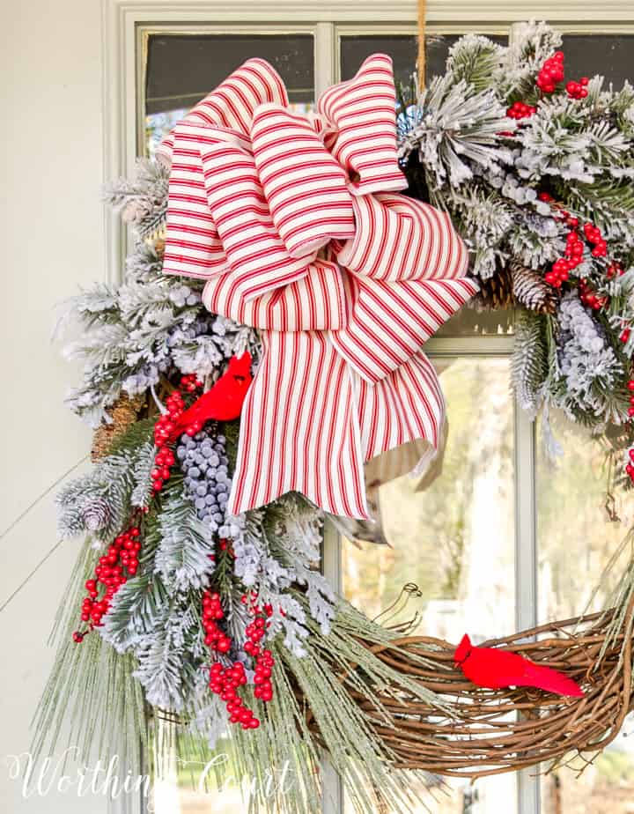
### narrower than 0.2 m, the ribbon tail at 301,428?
Yes

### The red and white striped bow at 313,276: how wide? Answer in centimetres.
That'd be about 23.2 cm.

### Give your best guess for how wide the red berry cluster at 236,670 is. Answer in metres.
Around 0.052 m across.

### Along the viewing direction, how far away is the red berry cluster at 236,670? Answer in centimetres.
103.3 cm or so.

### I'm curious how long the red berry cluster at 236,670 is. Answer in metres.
My estimate is 0.119 m.

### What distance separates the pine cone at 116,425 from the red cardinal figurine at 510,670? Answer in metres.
The distance is about 0.418 m.

